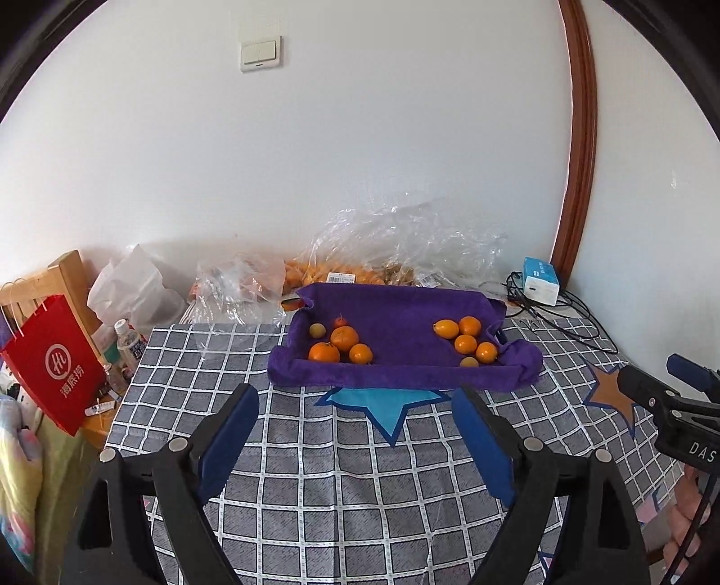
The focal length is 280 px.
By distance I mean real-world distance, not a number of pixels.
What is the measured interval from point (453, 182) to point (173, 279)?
0.743 m

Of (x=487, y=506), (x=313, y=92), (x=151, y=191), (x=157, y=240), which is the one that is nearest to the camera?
(x=487, y=506)

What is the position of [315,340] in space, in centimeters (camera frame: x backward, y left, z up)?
(-42.6, 6.2, -4.4)

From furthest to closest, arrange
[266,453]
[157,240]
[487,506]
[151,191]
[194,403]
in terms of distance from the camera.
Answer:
[157,240] → [151,191] → [194,403] → [266,453] → [487,506]

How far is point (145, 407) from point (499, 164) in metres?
0.839

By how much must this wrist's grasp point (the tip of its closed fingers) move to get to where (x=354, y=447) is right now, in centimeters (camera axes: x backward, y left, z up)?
(-15.6, 0.1, -11.8)

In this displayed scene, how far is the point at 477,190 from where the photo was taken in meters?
0.562

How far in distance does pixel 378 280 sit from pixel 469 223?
0.281 meters

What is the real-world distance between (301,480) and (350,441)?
0.073 meters

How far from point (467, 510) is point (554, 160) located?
0.791m

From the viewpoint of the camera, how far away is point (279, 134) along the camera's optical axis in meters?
0.470

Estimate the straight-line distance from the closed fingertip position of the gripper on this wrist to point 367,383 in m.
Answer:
0.233

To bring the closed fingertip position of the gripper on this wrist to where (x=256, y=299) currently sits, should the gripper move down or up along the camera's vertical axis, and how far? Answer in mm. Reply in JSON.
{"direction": "up", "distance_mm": 57}

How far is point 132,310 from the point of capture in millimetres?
460

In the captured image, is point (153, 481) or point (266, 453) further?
point (266, 453)

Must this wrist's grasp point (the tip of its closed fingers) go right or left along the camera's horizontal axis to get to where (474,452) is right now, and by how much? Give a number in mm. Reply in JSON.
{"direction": "right", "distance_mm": 43}

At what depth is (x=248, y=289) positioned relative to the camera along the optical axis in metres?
0.467

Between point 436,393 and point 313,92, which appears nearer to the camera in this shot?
point 436,393

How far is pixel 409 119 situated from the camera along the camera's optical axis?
18.46 inches

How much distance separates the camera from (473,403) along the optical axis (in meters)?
0.094

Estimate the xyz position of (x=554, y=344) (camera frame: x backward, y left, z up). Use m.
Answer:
(-0.422, -0.377, -0.062)

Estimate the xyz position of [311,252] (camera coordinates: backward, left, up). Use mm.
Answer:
(-558, 91, 124)

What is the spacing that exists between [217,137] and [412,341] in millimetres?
572

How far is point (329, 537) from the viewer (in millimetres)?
196

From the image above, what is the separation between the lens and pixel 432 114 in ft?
1.519

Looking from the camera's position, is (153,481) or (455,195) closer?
(153,481)

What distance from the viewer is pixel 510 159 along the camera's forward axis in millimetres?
516
